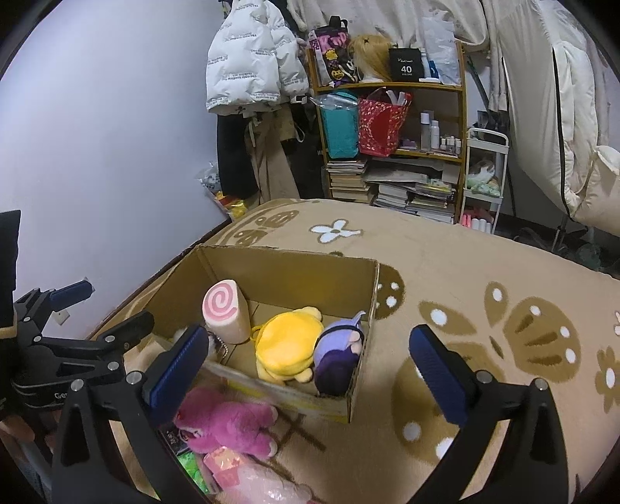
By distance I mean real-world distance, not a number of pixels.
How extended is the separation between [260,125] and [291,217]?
2.306 ft

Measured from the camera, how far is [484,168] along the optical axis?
2.656ft

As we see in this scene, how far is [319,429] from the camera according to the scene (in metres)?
0.206

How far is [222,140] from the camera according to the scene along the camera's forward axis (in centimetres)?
101.3

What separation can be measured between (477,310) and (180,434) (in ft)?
1.368

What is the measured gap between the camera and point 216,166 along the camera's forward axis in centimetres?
117.2

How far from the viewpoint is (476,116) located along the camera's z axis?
82.8 cm

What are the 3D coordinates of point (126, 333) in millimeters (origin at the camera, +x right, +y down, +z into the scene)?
(-121, 50, 118)

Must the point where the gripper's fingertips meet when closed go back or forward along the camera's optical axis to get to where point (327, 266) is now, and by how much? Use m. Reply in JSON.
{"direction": "forward", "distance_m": 0.130}

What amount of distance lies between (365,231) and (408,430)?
370 mm

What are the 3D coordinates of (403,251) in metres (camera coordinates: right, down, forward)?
(0.171, -0.011, 0.408)

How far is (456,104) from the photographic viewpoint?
33.01 inches

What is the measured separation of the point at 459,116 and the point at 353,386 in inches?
50.29

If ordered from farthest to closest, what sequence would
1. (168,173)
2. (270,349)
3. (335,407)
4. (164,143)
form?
(168,173)
(164,143)
(270,349)
(335,407)

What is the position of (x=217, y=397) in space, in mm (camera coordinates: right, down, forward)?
(-99, 151, 211)

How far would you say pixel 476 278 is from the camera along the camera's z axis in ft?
1.069

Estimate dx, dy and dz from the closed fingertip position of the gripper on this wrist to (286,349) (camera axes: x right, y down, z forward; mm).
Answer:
(-26, 62, 113)

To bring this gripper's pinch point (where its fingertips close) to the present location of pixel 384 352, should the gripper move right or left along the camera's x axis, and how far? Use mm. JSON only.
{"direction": "right", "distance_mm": 91}

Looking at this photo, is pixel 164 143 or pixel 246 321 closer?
pixel 246 321

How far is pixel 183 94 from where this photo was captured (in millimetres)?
910

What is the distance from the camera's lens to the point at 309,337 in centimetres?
25.0

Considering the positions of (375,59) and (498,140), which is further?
(375,59)

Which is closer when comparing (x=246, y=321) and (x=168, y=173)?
(x=246, y=321)

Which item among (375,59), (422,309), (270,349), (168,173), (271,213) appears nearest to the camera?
(270,349)

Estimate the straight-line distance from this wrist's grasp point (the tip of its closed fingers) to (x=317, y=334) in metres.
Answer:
0.133

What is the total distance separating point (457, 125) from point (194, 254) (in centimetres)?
126.6

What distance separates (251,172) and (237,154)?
0.400 feet
